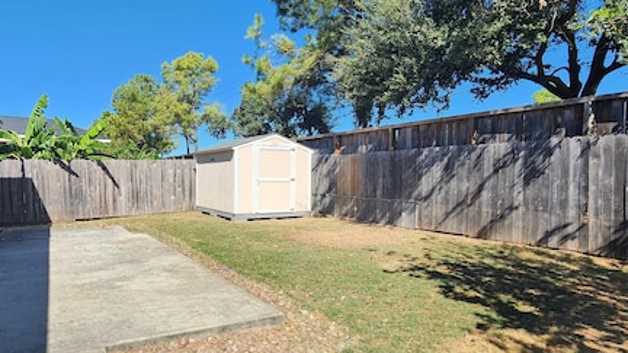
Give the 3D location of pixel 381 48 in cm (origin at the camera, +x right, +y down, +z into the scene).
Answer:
(195, -384, 1290)

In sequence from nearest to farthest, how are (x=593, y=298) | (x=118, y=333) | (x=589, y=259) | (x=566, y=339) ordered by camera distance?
(x=118, y=333) → (x=566, y=339) → (x=593, y=298) → (x=589, y=259)

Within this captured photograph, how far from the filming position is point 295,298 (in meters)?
4.49

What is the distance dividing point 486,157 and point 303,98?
1459cm

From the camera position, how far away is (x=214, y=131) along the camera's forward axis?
30.1 meters

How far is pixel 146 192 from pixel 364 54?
8.60 metres

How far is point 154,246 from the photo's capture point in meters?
7.05

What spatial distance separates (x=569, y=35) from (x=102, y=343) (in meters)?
12.9

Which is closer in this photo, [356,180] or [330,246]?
[330,246]

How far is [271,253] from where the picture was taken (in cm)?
707

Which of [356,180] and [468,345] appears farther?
[356,180]

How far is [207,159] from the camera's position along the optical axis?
13732 millimetres

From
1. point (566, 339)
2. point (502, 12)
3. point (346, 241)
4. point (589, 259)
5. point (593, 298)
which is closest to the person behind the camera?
point (566, 339)

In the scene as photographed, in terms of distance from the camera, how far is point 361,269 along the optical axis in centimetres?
602

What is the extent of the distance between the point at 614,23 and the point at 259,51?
1673 centimetres

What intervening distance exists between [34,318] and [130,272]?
1.83 m

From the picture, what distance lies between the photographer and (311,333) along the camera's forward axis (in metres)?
3.55

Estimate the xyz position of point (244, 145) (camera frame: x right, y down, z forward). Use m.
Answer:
(-2.10, -0.90, 12.06)

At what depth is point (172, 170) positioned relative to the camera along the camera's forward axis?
14.1 metres

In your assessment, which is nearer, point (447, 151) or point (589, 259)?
point (589, 259)

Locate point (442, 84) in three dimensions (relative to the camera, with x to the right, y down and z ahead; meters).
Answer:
(3.84, -2.78, 13.30)

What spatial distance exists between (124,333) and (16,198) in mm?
10483

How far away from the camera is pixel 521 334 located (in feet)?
12.3
